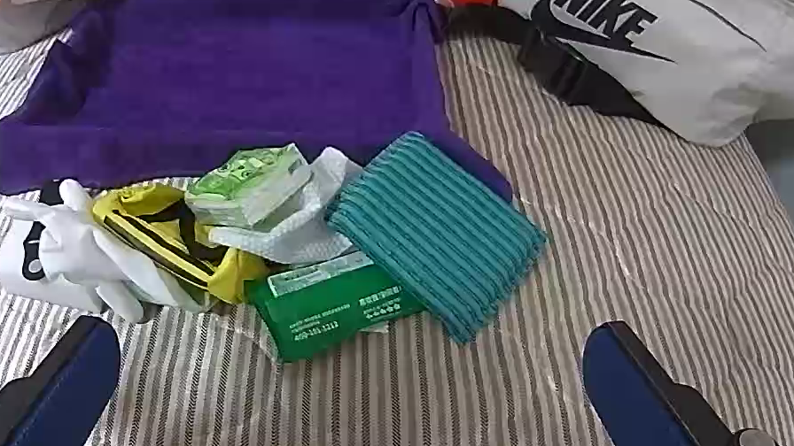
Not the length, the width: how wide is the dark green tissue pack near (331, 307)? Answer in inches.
1.9 inches
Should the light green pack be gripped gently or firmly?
Gently
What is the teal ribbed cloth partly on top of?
It is partly on top of a dark green pack.
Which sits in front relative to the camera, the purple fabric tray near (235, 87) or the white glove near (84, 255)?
the white glove
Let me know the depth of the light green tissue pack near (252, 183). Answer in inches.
11.8 inches
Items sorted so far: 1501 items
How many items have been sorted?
1501 items
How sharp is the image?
Slightly soft and grainy
